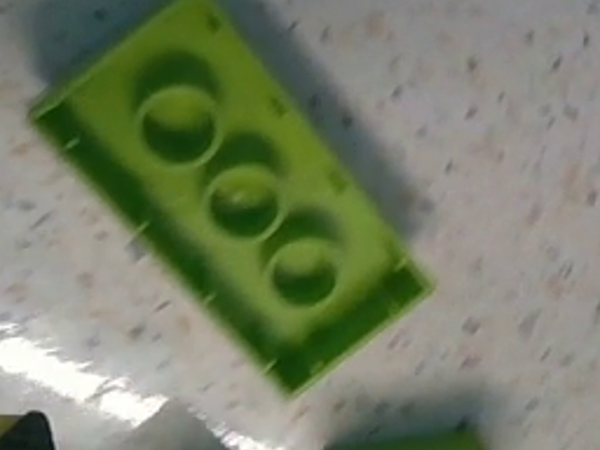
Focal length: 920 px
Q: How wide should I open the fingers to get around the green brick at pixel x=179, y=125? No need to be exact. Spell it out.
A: thirty-one millimetres
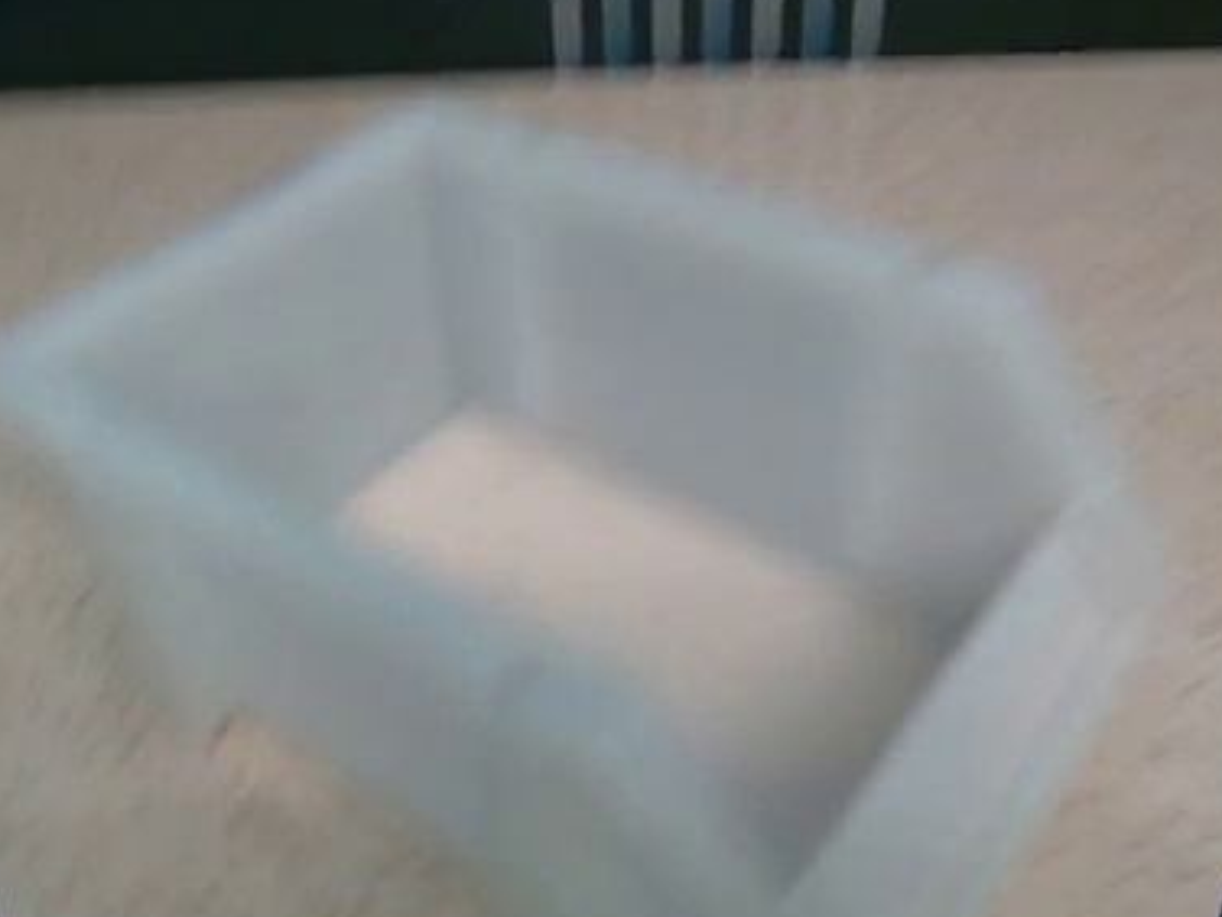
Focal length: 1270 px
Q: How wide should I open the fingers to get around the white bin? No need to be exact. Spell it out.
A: one hundred thirty millimetres
